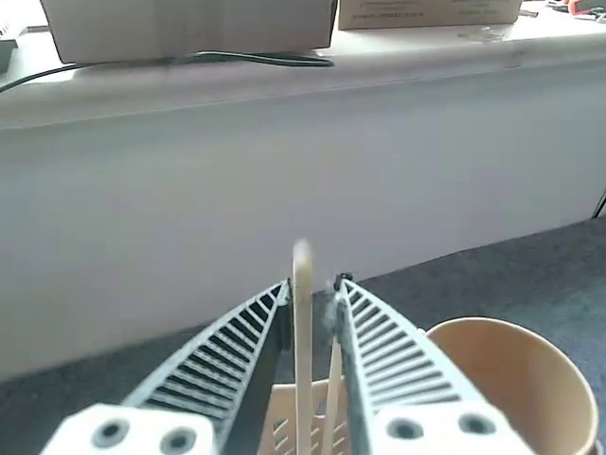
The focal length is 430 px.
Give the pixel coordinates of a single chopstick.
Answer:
(304,370)

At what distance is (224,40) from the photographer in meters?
0.280

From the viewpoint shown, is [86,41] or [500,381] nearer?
[500,381]

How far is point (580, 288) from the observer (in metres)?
0.497

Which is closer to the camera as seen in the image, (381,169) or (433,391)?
(433,391)

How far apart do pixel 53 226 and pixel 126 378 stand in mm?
160

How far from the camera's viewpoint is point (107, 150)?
0.329 m

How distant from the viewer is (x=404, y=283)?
0.511m

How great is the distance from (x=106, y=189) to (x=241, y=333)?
28.6 cm

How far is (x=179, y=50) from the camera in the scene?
0.906ft

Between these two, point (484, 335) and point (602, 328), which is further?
point (602, 328)

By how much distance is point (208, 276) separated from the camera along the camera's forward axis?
0.430m

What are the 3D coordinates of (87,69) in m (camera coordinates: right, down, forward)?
(-0.135, -0.098, 0.269)

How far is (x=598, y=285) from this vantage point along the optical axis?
0.500 m

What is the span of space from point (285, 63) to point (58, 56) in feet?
0.464

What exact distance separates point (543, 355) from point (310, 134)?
25.6 centimetres

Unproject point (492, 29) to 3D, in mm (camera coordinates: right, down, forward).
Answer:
(168, -174, 380)

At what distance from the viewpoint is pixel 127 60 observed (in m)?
0.270
